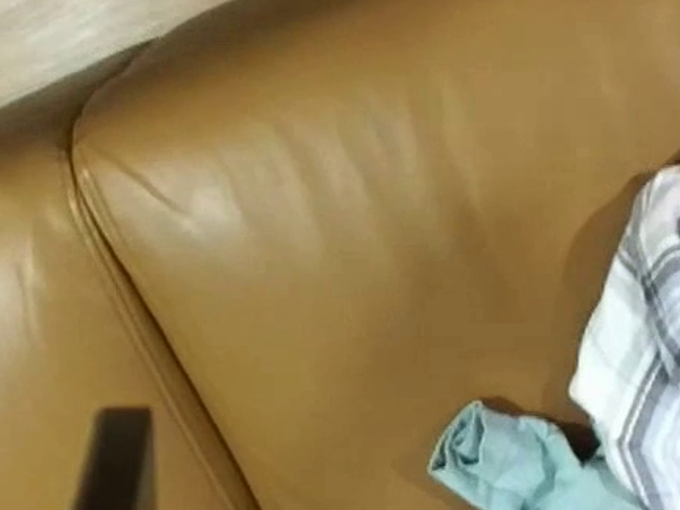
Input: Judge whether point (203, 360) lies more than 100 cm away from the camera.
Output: no
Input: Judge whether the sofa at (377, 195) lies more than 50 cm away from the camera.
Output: yes
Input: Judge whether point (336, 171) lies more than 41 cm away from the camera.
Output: yes
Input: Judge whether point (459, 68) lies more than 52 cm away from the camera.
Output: yes
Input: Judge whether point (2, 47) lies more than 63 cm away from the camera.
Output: yes
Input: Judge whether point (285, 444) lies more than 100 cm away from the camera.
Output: no
